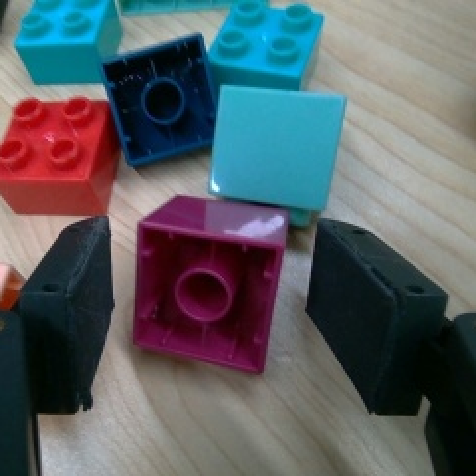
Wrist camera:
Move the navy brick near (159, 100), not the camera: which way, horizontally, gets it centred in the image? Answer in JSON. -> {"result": "right"}
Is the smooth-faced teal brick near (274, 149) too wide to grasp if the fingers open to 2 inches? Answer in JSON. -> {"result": false}
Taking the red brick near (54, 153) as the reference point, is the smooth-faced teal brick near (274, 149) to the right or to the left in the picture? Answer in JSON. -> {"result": "right"}
